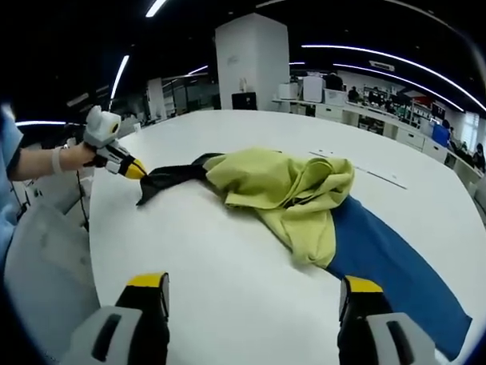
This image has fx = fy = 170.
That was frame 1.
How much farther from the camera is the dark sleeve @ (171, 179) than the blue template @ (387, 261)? It's 8.4 inches farther away.
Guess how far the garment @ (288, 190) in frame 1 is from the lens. It's roughly 9.4 inches from the lens.
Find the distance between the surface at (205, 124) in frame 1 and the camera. Looks like 35.2 inches.
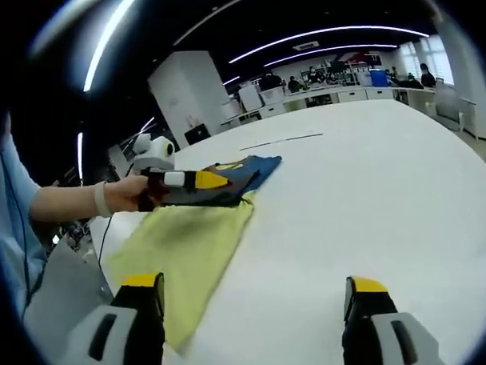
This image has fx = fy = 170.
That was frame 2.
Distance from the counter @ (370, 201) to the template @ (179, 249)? Straight line: 10.8 inches.
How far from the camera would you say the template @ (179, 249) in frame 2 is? Close to 9.3 inches.
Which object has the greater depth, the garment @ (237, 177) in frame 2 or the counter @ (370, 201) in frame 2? The garment lies farther out.
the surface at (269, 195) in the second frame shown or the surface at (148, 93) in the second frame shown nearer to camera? Looks like the surface at (269, 195) in the second frame shown.
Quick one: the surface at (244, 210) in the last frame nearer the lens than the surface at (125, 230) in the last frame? Yes
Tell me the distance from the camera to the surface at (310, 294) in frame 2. Looks like 4.3 inches.
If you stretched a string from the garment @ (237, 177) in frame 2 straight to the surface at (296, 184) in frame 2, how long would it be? ~5.1 inches
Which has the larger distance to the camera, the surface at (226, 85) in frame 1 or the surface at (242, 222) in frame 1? My answer is the surface at (226, 85) in frame 1.
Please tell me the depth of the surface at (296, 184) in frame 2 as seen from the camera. Estimated at 9.5 inches.
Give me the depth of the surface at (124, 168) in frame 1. Around 11.4 inches.
